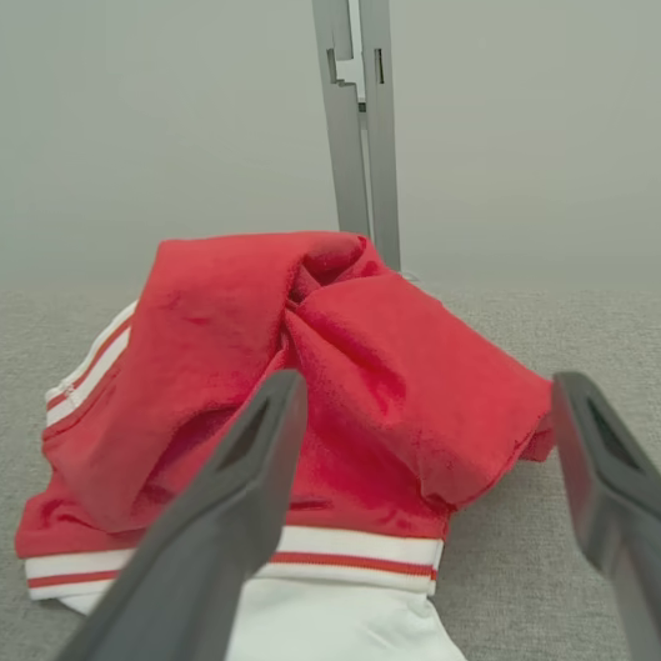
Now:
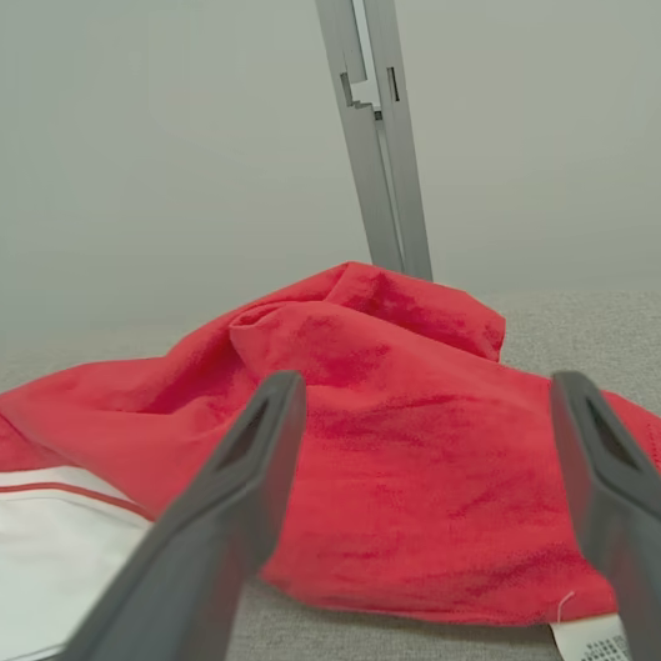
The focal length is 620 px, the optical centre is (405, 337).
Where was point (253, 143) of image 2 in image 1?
[231, 110]
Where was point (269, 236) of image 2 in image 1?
[238, 207]
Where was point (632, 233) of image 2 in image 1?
[598, 240]
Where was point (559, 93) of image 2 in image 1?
[541, 94]
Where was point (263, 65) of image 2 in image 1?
[249, 32]
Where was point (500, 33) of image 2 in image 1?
[489, 27]
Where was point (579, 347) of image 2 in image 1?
[540, 334]
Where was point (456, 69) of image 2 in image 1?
[443, 58]
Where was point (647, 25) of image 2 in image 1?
[632, 37]
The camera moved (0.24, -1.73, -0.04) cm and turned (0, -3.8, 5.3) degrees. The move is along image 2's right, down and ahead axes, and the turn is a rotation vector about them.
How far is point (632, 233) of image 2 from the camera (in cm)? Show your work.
In image 1: (598, 240)
Lens distortion: small
Without the rotation = (598, 240) rotated by (0, 3.8, -5.3) degrees = (634, 218)
Disparity in y = 218 - 233 = -15 px
Pixels from centre = 218 - 337 = -119 px
Depth = (focal length * move down - pixels from centre * move ahead) / disparity = (620 * (-1.73) - (-119) * (-0.04)) / (-15) = (-1072.6 - 4.76) / (-15) = -1077.36 / (-15) = 71.8 cm
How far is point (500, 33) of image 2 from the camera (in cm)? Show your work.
In image 1: (489, 27)
Lens distortion: small
Without the rotation = (489, 27) rotated by (0, 3.8, -5.3) degrees = (502, 16)
Disparity in y = 16 - 33 = -17 px
Pixels from centre = 16 - 337 = -321 px
Depth = (focal length * move down - pixels from centre * move ahead) / disparity = (620 * (-1.73) - (-321) * (-0.04)) / (-17) = (-1072.6 - 12.84) / (-17) = -1085.44 / (-17) = 63.8 cm
